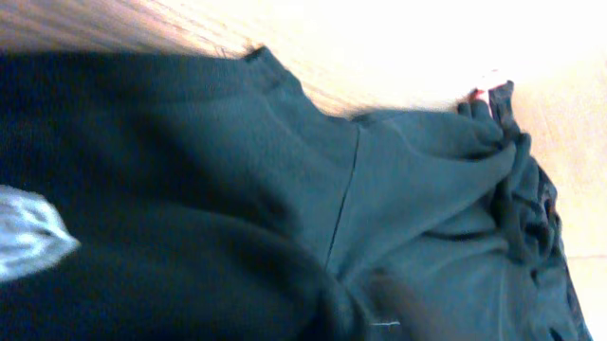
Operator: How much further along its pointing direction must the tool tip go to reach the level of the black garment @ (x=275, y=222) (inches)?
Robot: About 1.2 in, forward only.
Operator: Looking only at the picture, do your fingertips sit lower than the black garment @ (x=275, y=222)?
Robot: Yes.
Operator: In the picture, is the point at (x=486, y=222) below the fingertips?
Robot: No.
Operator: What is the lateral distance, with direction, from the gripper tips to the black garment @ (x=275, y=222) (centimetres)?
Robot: Probably 1.1 cm left.
